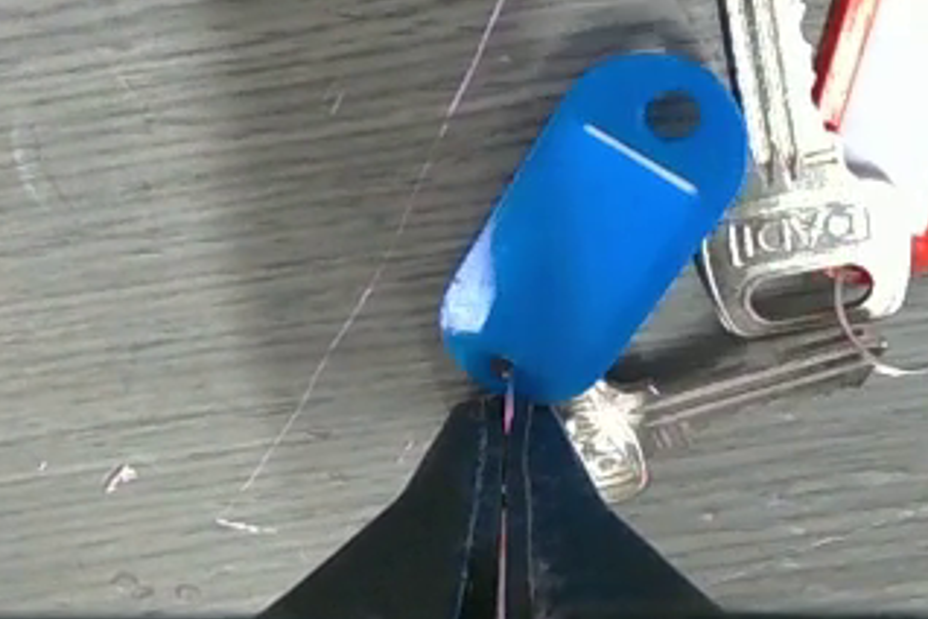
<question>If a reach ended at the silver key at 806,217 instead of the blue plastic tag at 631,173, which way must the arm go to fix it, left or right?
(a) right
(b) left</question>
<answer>b</answer>
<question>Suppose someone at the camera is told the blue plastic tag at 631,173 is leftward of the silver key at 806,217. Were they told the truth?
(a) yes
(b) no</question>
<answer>a</answer>
